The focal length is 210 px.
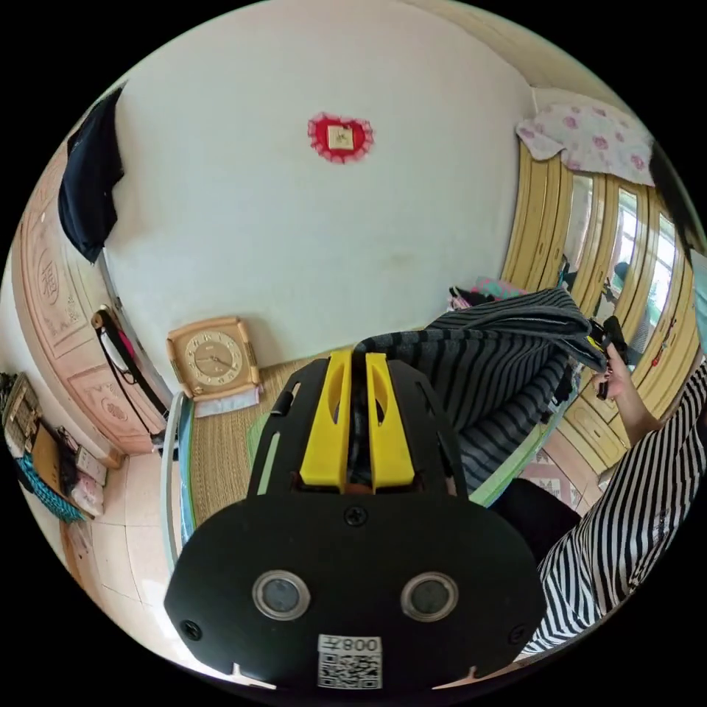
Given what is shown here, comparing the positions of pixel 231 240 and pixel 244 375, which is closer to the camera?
pixel 231 240

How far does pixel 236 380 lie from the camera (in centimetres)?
75.5

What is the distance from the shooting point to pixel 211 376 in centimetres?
70.6

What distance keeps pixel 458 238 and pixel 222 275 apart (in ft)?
3.676

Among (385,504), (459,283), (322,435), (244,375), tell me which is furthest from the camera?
(459,283)

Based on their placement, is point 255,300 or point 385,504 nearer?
point 385,504

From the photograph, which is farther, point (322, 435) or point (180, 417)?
point (180, 417)

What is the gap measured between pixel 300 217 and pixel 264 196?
0.497 ft

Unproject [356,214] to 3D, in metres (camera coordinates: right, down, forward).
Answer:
(-0.007, -0.560, 0.683)

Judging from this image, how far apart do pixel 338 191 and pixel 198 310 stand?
67.6cm

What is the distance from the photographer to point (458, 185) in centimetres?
73.8

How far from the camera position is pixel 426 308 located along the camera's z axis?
1098mm

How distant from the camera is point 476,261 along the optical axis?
105.4 cm

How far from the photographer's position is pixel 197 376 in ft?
2.212

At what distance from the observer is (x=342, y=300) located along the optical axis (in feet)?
2.845

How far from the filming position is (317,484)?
0.061 m

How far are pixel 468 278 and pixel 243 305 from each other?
121.5cm

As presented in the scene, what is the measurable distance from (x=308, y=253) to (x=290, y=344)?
0.389m

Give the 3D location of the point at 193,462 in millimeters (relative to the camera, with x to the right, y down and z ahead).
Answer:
(-540, 336, 500)

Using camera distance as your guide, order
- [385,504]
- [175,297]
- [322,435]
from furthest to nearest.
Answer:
1. [175,297]
2. [322,435]
3. [385,504]

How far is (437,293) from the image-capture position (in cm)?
107.1

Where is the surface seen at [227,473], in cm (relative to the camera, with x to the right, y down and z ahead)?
(-39.4, 34.1, 49.9)

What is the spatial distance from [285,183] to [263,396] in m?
0.794
